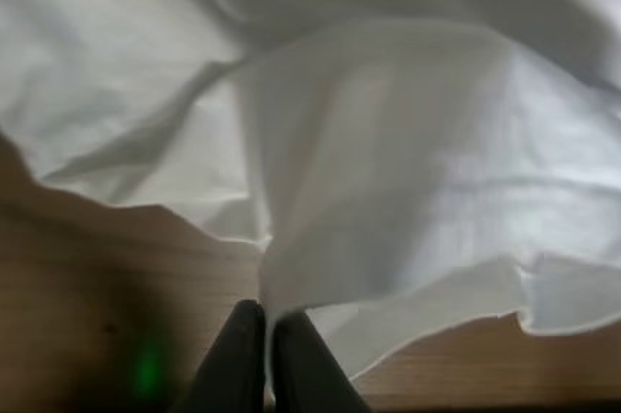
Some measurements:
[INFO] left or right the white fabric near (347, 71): Right.
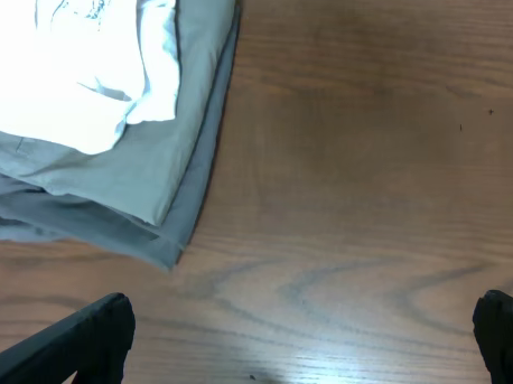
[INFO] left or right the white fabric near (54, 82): Left.
